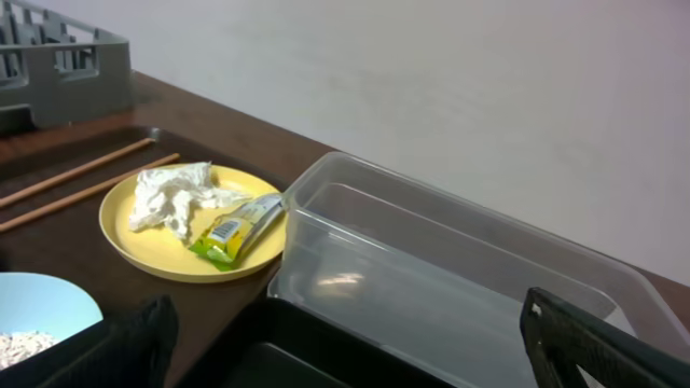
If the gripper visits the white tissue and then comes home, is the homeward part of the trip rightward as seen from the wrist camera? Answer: yes
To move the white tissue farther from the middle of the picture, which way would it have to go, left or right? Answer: left
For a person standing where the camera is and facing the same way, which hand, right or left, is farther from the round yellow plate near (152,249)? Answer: right
